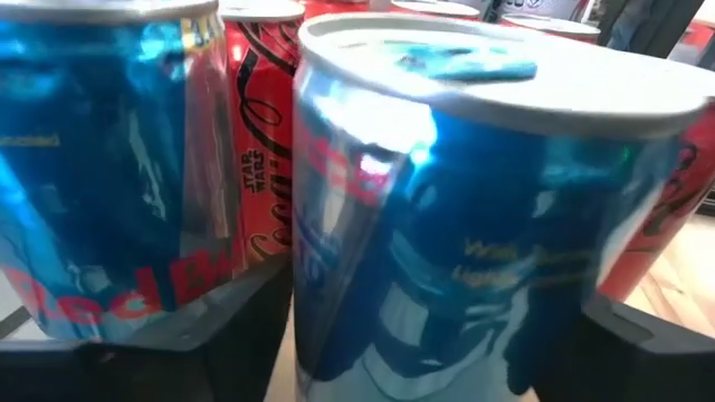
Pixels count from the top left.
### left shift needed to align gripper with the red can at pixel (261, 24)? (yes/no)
Yes.

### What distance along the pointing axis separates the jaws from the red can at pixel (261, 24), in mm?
43

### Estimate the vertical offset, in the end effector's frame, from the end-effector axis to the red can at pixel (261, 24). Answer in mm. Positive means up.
72

